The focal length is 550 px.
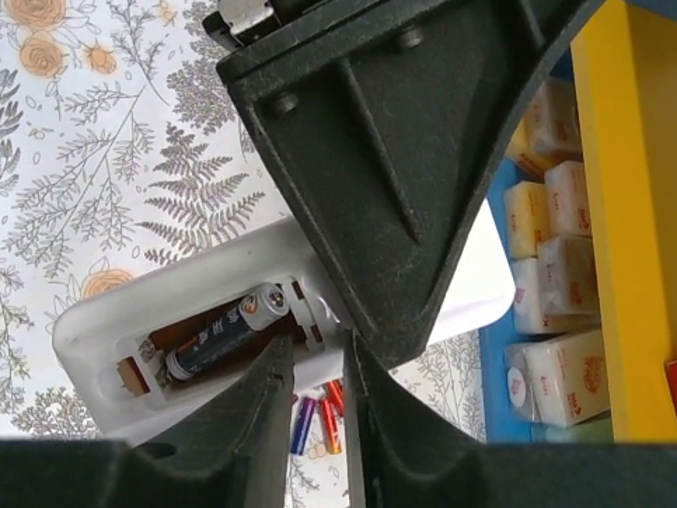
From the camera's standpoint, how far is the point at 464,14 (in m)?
0.119

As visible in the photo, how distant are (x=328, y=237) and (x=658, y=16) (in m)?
0.490

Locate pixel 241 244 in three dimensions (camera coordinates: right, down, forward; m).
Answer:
(-0.027, -0.002, 0.155)

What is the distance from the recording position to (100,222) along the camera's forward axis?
0.378 m

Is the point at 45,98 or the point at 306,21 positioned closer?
the point at 306,21

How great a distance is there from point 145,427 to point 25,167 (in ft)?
0.912

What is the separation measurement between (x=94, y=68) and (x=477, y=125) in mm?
356

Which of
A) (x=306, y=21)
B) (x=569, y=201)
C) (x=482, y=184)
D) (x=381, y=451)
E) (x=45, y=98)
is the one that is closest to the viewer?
(x=381, y=451)

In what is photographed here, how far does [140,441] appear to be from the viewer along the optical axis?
15.7 centimetres

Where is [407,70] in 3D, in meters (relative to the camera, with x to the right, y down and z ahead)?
(0.015, -0.040, 0.122)

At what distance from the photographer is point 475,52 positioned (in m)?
0.122

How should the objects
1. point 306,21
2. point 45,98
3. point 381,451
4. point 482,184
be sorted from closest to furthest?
point 381,451, point 306,21, point 482,184, point 45,98

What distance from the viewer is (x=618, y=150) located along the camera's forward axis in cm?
42.5

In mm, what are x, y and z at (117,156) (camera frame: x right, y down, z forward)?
(-159, -70, 392)

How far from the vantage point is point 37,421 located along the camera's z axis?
1.106ft

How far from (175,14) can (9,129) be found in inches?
6.17

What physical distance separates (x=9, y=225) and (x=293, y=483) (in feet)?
0.880

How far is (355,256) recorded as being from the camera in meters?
0.135

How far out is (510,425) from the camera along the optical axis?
49.3 cm

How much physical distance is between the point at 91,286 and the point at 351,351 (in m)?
0.291

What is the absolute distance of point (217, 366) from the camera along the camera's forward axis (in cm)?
15.8

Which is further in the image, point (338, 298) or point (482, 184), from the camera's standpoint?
point (338, 298)

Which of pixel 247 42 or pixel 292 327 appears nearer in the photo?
pixel 247 42
